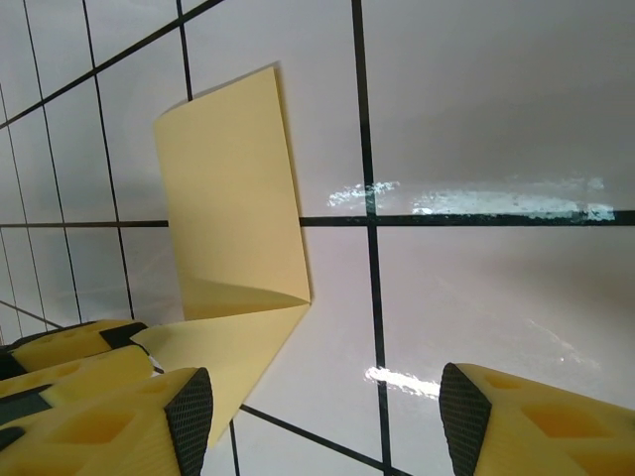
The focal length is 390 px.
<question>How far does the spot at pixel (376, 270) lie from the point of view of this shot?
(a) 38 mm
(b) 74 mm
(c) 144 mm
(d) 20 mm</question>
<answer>c</answer>
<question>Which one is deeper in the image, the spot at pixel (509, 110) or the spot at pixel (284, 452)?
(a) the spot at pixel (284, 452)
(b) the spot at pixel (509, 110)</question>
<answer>a</answer>
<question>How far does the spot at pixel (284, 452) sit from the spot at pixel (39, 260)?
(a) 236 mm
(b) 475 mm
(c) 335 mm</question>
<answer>c</answer>
